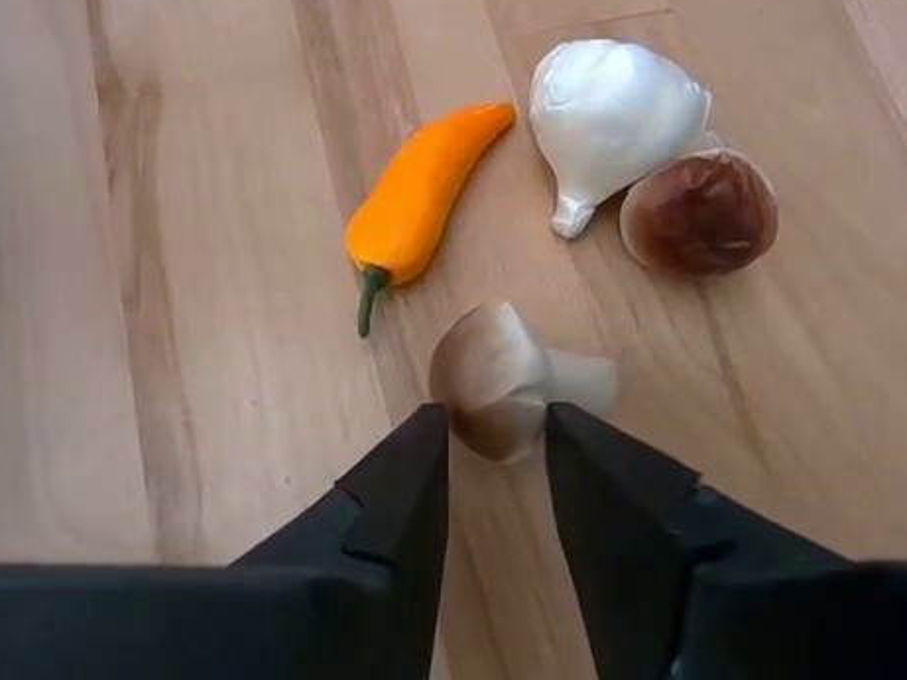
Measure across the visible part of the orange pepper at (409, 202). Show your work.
Actual size ≈ 1.7 cm
Opposite edges: (378, 180), (445, 227)
Apparent size = √((445 - 378)² + (227 - 180)²) = 82 px
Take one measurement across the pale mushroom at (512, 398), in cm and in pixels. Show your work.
Actual size ≈ 2.3 cm
Opposite edges: (480, 455), (544, 345)
Apparent size = √((544 - 480)² + (455 - 345)²) = 127 px
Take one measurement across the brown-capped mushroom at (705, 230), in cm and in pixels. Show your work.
Actual size ≈ 2.4 cm
Opposite edges: (672, 163), (726, 272)
Apparent size = √((726 - 672)² + (272 - 163)²) = 122 px
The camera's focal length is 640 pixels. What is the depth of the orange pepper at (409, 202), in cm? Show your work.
Distance from the camera = focal length · actual size / apparent size = 640 · 1.7 / 82 = 13.3 cm
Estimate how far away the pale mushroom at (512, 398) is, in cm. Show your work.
Distance from the camera = focal length · actual size / apparent size = 640 · 2.3 / 127 = 11.6 cm
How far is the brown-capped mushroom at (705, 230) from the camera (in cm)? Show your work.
Distance from the camera = focal length · actual size / apparent size = 640 · 2.4 / 122 = 12.6 cm
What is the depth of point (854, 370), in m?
0.134
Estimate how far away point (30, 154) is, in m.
0.137
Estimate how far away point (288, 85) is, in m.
0.147
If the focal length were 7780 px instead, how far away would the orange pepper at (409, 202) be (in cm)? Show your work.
Distance from the camera = focal length · actual size / apparent size = 7780 · 1.7 / 82 = 161.3 cm
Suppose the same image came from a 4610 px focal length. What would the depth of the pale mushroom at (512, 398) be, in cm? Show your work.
Distance from the camera = focal length · actual size / apparent size = 4610 · 2.3 / 127 = 83.5 cm
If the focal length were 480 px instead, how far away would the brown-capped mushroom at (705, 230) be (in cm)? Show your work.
Distance from the camera = focal length · actual size / apparent size = 480 · 2.4 / 122 = 9.4 cm
